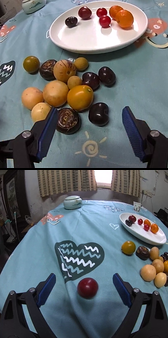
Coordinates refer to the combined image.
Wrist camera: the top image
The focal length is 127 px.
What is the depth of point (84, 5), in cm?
37.4
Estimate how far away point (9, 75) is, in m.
0.286
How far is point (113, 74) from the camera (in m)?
0.205
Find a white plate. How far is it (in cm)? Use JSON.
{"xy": [84, 39], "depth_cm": 29.9}
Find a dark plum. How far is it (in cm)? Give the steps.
Position in the image: (98, 113)
Endpoints: (97, 126), (100, 102)
Span in the image = √((100 - 97)² + (126 - 102)²) = 24 px
Physical span ≈ 3.4 cm
Distance from the camera = focal length · physical span / span in the image = 127 · 3.4 / 24 = 18.0 cm
